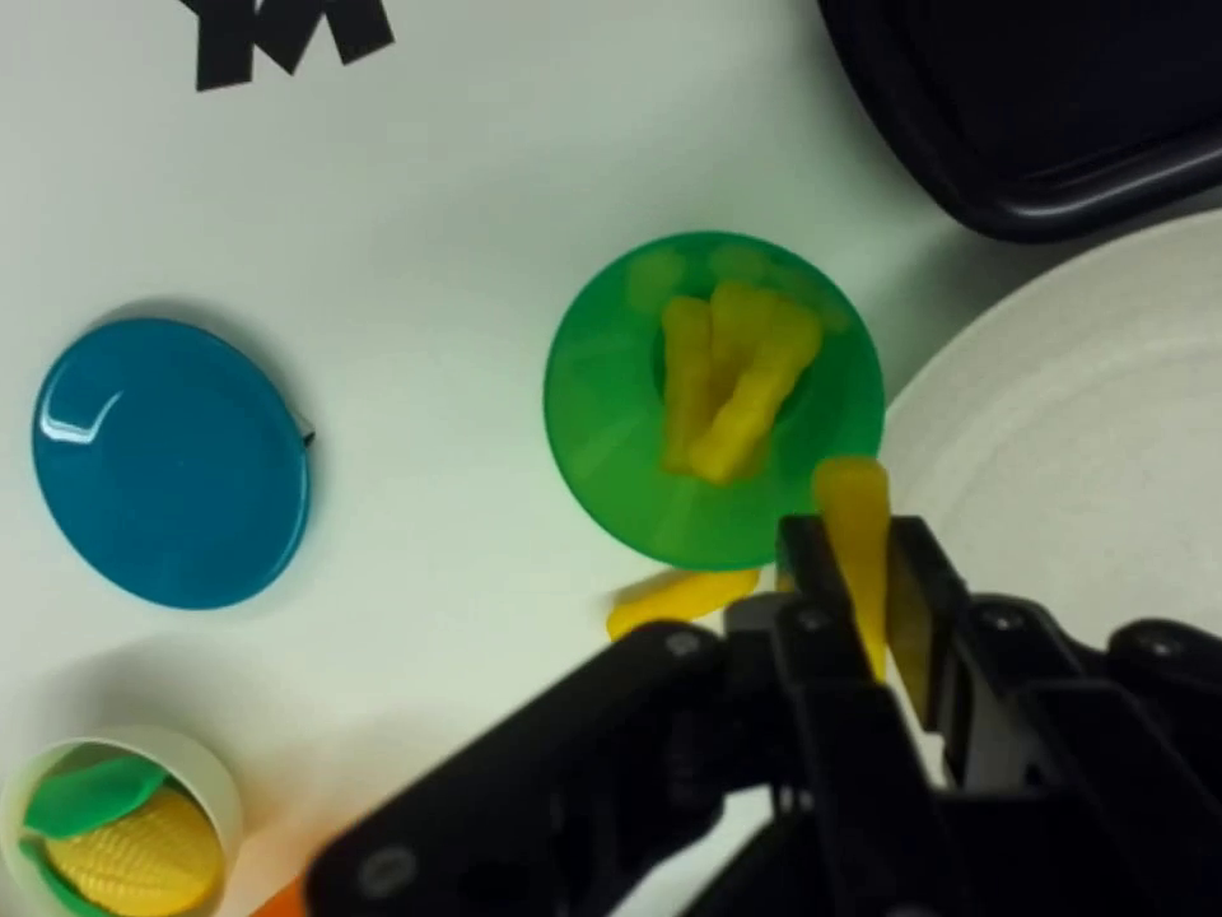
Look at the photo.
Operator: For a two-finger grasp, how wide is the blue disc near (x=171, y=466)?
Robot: I'd estimate 100 millimetres.
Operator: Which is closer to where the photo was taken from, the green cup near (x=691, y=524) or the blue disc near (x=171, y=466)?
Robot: That would be the green cup.
